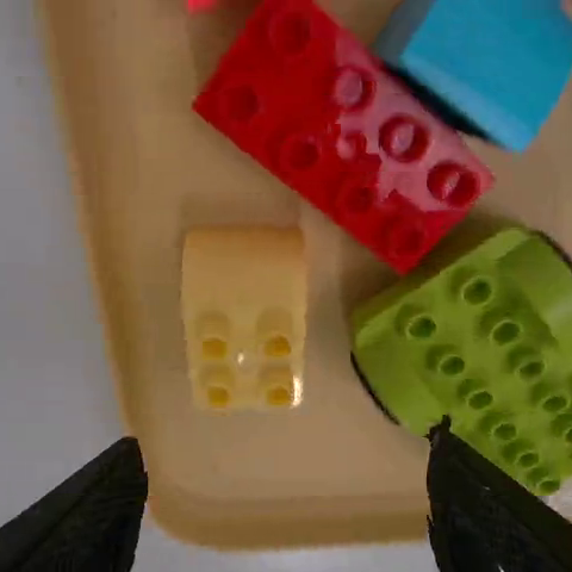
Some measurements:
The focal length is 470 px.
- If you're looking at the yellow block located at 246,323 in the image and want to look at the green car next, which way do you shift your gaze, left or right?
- Right.
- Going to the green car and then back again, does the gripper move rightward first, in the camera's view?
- Yes.
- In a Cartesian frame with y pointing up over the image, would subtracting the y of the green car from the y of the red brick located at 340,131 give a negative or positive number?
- Positive.
